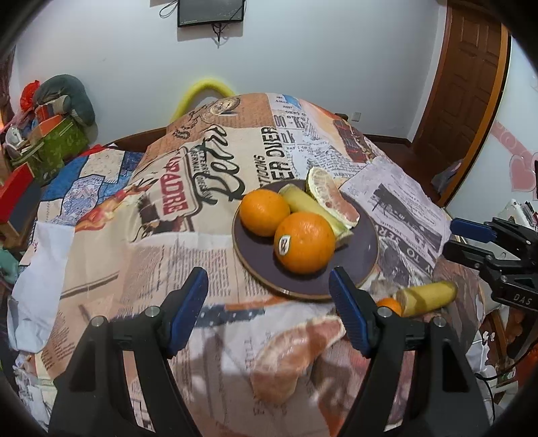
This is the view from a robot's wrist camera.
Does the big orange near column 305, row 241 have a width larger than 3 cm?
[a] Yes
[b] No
a

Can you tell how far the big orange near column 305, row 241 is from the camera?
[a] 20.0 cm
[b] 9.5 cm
a

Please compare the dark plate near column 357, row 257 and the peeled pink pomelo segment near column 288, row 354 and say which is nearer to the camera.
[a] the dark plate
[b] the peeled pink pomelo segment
b

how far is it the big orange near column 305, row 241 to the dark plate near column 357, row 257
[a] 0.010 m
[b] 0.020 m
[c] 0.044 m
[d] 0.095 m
d

